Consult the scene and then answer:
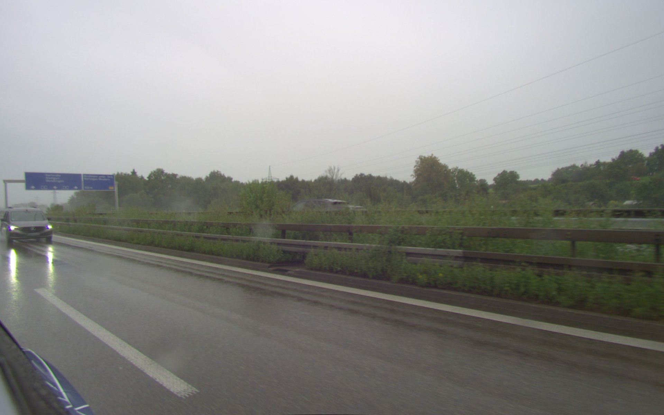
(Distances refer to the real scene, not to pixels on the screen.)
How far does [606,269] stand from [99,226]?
75.9 feet

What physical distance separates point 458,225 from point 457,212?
697mm

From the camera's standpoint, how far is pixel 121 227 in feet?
59.0

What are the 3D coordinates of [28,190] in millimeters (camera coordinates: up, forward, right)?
(3239, 72636, -62742)

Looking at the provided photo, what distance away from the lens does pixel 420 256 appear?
6722 millimetres

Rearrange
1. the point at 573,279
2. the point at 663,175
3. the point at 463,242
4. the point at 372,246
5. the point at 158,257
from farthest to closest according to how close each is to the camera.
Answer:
the point at 663,175 → the point at 158,257 → the point at 372,246 → the point at 463,242 → the point at 573,279

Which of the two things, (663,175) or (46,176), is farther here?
(46,176)

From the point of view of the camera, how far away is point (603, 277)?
190 inches

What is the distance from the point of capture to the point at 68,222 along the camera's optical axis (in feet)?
86.0

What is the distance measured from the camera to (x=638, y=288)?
4.47 metres

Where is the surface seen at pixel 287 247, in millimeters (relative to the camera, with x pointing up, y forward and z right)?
(-1086, 9346, -1065)

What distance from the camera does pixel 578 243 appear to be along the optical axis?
17.4ft

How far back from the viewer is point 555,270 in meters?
5.18

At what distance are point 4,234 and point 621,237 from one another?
2596cm

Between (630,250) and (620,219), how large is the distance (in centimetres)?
50

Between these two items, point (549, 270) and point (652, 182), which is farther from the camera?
point (652, 182)

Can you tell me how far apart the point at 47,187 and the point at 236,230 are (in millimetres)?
86281

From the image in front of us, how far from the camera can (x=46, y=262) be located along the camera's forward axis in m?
10.4

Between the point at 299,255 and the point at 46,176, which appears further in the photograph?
the point at 46,176

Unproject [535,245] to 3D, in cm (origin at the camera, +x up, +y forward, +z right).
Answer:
(-69, 632, 383)

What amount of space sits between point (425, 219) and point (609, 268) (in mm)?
3275

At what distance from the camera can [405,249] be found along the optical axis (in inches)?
270

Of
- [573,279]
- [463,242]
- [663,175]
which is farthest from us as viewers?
[663,175]
